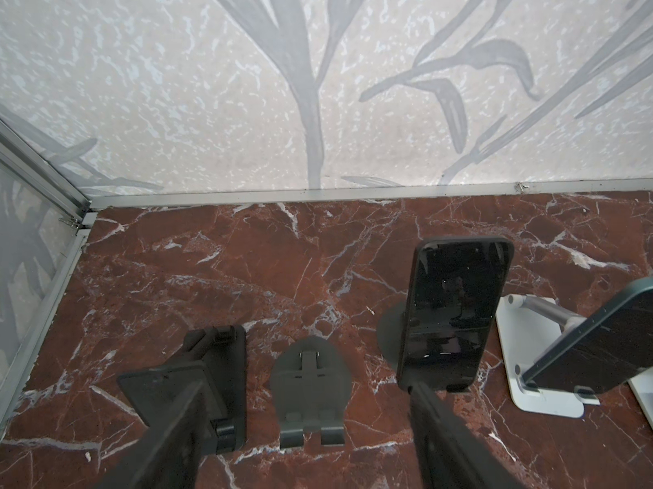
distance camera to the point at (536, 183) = 44.7 centimetres.
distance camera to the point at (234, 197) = 42.6 centimetres.
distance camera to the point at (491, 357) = 31.1 centimetres.
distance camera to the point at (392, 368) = 30.3 centimetres.
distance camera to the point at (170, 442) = 7.0 centimetres.
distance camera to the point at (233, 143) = 36.6 centimetres.
